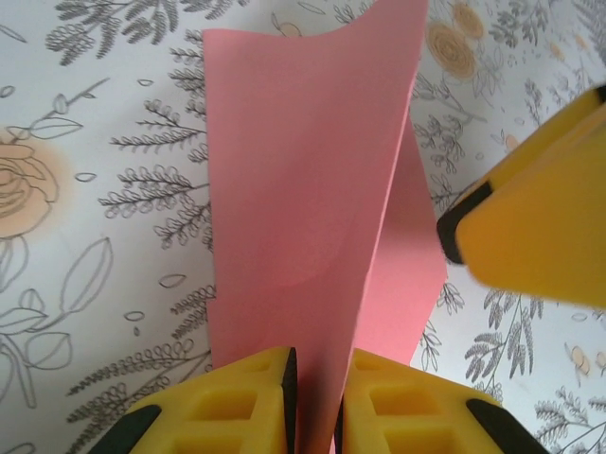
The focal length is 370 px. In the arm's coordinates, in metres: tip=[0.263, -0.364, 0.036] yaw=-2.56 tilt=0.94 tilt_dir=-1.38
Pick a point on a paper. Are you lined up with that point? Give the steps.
Paper: pixel (303, 189)
Going straight down, the gripper lands at: (313, 362)
Error right in the picture: about 0.003 m
Error up in the picture: about 0.055 m
Picture right, in the arm's axes = (cos(yaw), sin(yaw)) = (cos(-2.56), sin(-2.56)) = (-0.836, -0.549)
Picture up, in the arm's axes = (-sin(yaw), cos(yaw)) = (0.549, -0.836)
Move = error right * picture right + error up * picture up = 0.003 * (-0.836, -0.549) + 0.055 * (0.549, -0.836) = (0.028, -0.048) m
Target = tip + move = (0.263, -0.364) + (0.028, -0.048) = (0.291, -0.412) m
Distance to move = sqrt(0.028^2 + (-0.048)^2) = 0.056 m
Lined up (within 0.02 m)? 0.056 >= 0.02, so no
